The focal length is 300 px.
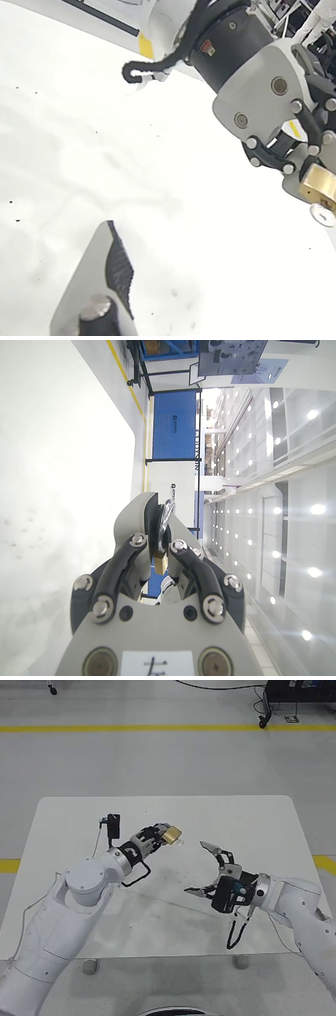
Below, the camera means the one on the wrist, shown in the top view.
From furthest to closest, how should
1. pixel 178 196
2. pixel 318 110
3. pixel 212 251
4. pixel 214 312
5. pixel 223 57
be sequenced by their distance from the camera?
pixel 178 196 > pixel 212 251 > pixel 214 312 > pixel 223 57 > pixel 318 110

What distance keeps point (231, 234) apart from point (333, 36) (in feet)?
15.883

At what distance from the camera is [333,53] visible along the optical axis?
3942 mm

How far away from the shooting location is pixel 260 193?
52.5 centimetres

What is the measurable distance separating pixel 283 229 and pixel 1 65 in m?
0.496

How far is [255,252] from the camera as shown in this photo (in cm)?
42.2

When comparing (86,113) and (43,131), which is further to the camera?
(86,113)

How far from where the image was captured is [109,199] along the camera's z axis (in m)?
0.391

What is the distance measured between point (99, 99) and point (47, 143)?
13.6 centimetres

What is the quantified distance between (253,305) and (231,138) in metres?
0.349

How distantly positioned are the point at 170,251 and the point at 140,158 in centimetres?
15.6

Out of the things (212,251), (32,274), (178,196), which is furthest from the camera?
(178,196)

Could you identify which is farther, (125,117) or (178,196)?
(125,117)

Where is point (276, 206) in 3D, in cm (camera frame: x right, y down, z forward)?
(20.4, 6.7, 52.3)

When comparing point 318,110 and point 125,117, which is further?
point 125,117

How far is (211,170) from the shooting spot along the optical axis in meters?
0.512

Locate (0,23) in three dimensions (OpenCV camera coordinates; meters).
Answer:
(-0.260, -0.226, 0.547)

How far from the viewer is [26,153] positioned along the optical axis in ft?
1.289

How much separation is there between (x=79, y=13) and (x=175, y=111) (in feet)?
7.104

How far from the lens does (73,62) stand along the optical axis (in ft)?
1.832

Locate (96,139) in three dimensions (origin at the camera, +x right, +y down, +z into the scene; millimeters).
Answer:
(-94, -39, 453)

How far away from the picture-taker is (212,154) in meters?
0.546

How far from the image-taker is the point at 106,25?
2473 millimetres
